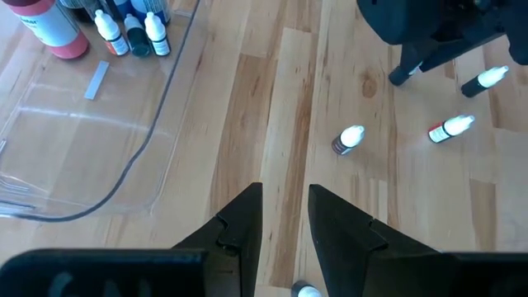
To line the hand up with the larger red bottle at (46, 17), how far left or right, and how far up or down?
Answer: 7.7 in left, 3.4 in up
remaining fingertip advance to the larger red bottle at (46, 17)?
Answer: ~6.0 in
